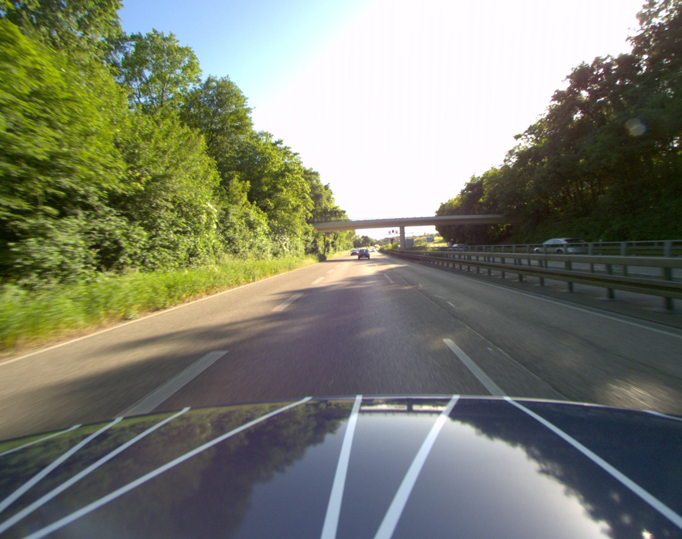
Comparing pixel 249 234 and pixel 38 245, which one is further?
pixel 249 234

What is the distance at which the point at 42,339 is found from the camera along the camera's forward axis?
5.62 meters

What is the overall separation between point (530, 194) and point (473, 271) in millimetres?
25032

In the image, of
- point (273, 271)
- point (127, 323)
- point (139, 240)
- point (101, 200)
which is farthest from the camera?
point (273, 271)

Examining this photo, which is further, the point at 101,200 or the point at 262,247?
the point at 262,247

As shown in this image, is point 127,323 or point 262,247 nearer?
point 127,323

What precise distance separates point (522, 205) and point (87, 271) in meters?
42.8

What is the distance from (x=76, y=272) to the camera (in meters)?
9.23

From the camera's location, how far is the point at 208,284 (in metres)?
11.2

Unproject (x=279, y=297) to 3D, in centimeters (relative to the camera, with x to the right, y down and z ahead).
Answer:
(-215, 99, 1054)

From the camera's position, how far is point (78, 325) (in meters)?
6.29

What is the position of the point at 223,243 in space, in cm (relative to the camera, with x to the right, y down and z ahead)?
(-735, -172, 1869)

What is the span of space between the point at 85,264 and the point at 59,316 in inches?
205

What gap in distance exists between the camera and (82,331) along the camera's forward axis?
635 cm

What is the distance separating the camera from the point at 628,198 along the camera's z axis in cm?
2219

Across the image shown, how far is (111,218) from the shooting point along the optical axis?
1112 centimetres

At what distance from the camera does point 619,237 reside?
23.9 meters

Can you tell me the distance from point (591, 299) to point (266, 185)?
28613 millimetres

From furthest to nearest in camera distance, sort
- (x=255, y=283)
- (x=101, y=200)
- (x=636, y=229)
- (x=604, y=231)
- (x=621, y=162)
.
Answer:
1. (x=604, y=231)
2. (x=636, y=229)
3. (x=621, y=162)
4. (x=255, y=283)
5. (x=101, y=200)

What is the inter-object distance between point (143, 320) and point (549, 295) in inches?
449

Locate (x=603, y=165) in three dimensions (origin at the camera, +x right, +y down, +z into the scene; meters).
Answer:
(21.85, -8.58, 21.92)

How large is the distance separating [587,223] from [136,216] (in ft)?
124

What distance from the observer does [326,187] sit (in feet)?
187
